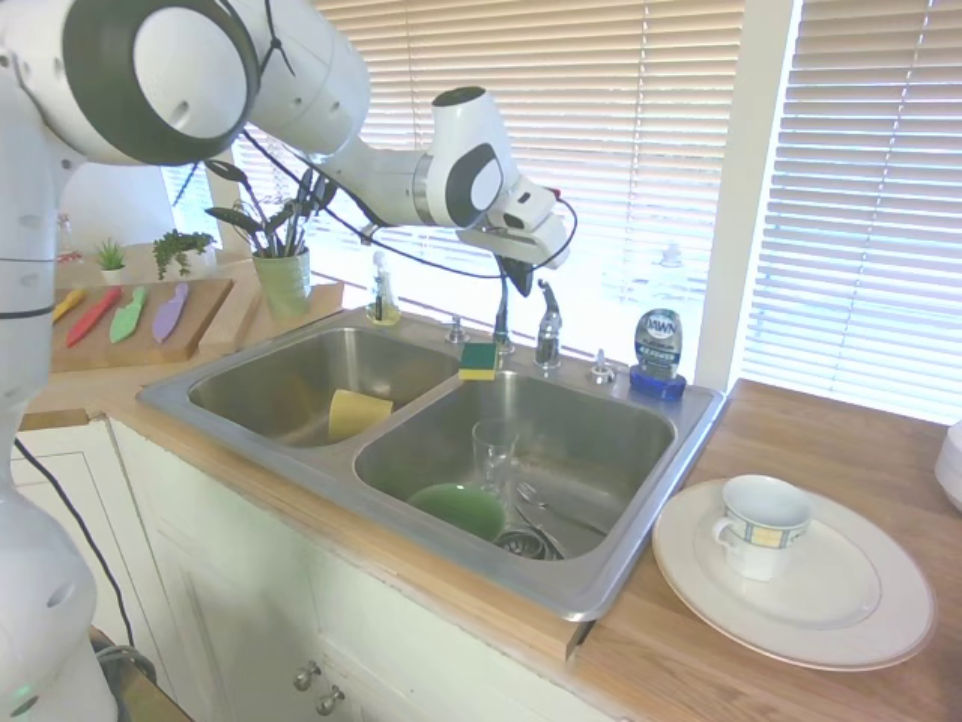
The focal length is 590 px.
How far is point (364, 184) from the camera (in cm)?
70.9
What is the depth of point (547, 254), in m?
0.80
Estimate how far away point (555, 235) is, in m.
0.79
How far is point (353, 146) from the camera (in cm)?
67.3
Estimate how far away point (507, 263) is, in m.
0.91
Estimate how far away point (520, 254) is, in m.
0.85
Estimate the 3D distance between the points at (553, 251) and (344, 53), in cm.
39.5
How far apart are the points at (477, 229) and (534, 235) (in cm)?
13.0
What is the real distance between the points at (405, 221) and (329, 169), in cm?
11.5
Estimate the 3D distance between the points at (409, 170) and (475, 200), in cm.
8.7
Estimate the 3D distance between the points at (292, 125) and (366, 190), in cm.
22.8
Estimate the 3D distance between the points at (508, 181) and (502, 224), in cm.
5.7
